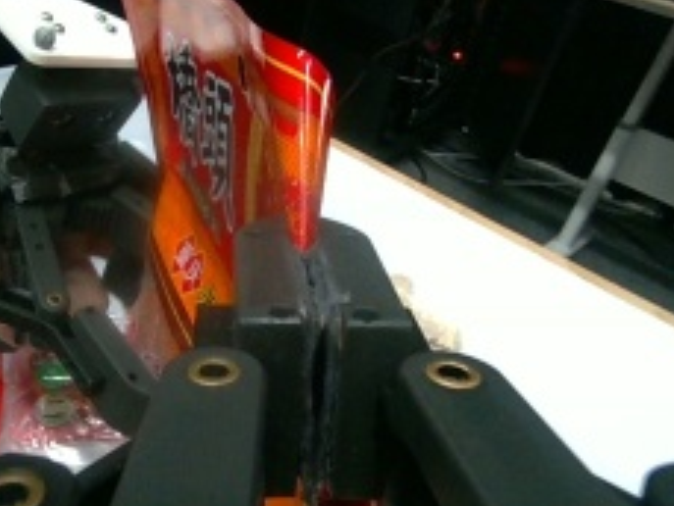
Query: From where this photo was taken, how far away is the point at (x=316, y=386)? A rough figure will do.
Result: 8 centimeters
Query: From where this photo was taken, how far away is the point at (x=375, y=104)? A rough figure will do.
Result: 183 centimeters
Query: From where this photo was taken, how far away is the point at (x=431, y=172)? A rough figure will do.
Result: 218 centimeters
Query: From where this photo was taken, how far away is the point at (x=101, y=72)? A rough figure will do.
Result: 22 centimeters
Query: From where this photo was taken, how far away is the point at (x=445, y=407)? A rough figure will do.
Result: 7 centimeters
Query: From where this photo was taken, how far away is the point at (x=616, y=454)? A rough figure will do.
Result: 42 centimeters
